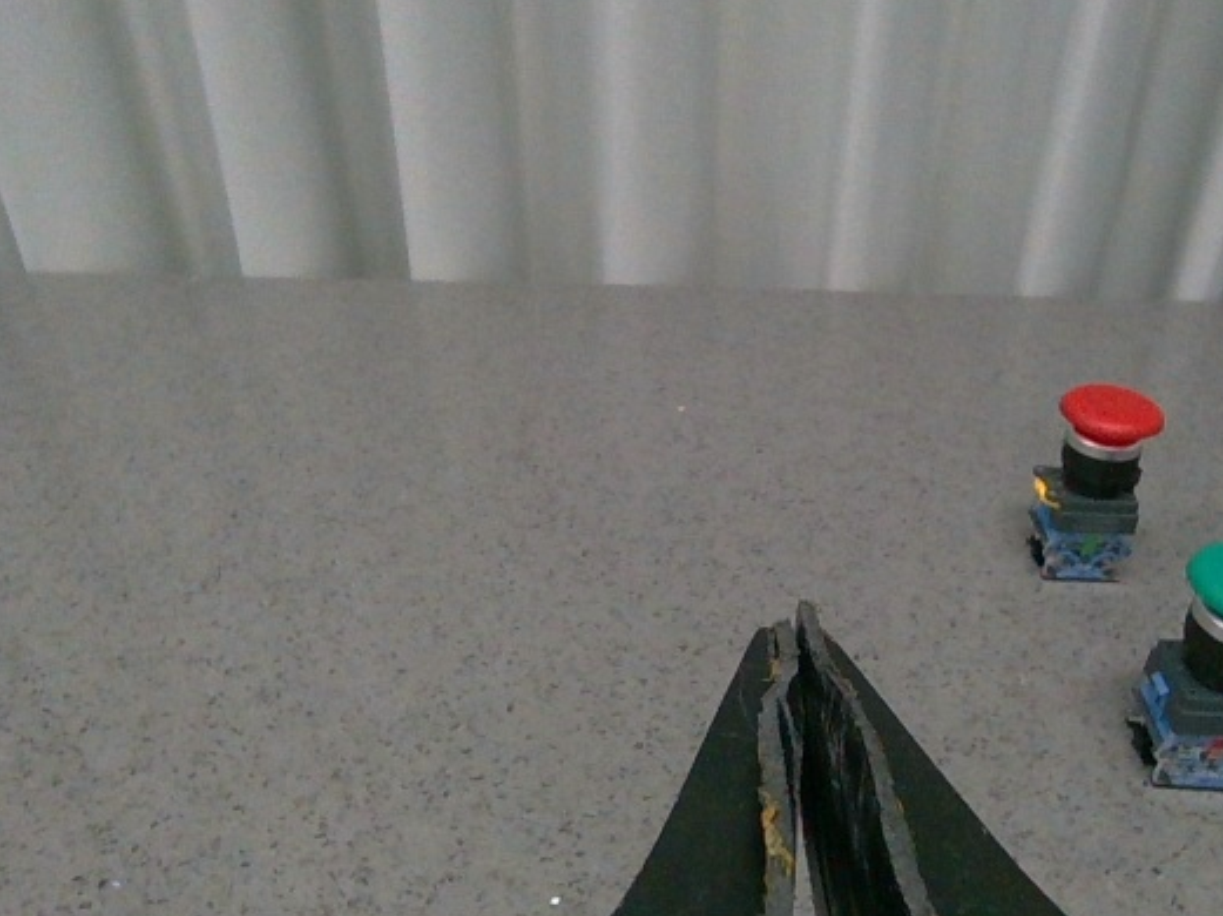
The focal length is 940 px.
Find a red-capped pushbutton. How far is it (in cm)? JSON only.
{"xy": [1116, 416], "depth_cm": 35.5}
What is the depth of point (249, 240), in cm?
68.1
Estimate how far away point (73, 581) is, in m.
0.381
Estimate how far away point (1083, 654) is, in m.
0.351
